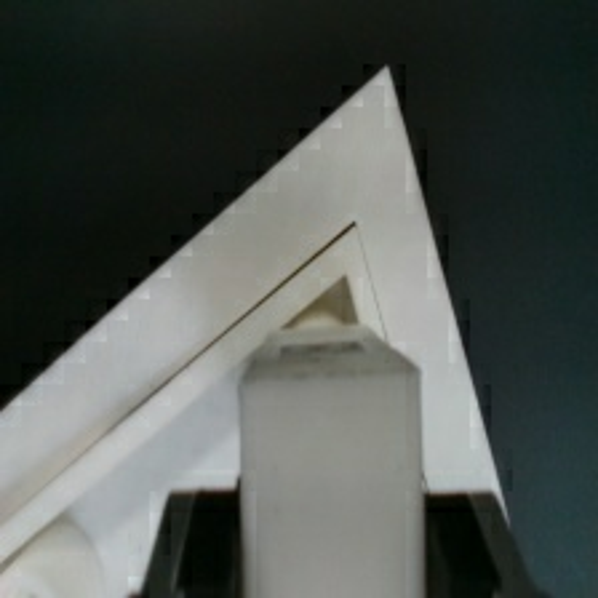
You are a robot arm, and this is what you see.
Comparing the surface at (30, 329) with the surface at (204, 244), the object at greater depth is the surface at (30, 329).
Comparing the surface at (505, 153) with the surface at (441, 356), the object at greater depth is the surface at (505, 153).
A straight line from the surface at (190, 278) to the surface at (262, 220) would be 0.026 meters long.
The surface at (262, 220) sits 0.132 meters from the camera.
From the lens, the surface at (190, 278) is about 0.136 meters away.
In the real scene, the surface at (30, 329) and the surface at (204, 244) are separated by 0.092 meters, point to point.
